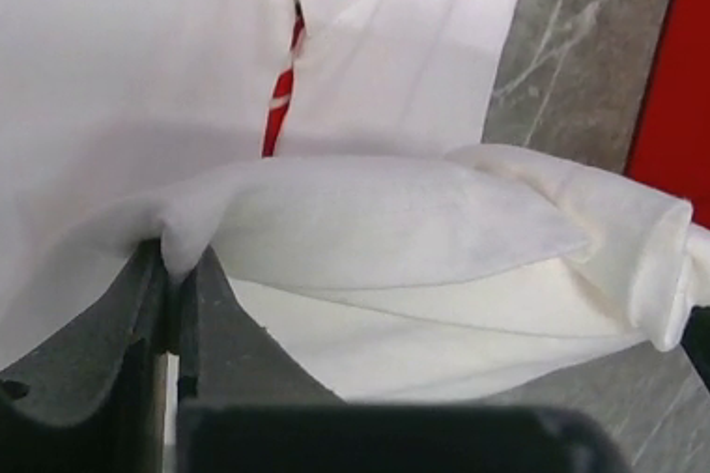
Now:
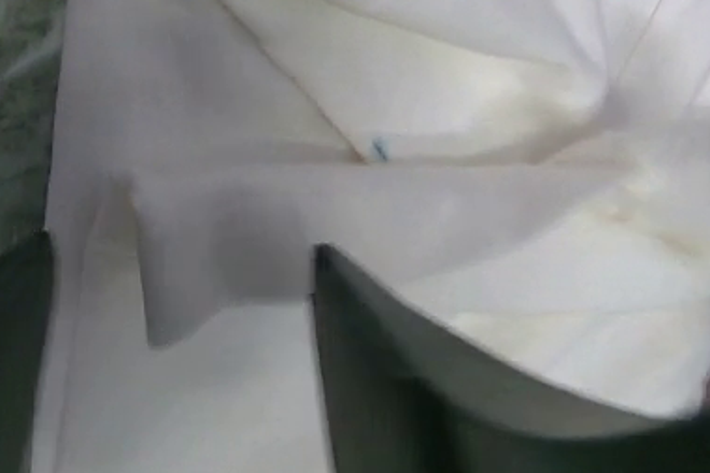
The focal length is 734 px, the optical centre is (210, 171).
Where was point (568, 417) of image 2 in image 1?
on the gripper
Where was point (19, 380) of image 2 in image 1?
on the gripper
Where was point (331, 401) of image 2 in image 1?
on the gripper
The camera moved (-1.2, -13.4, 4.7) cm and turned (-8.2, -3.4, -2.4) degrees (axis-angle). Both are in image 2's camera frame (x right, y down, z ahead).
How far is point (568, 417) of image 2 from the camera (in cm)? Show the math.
Match in image 1: it moves with the camera, so can't triangulate
Depth: about 6.3 cm
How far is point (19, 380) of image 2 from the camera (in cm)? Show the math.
Match in image 1: it moves with the camera, so can't triangulate
Depth: about 12.2 cm
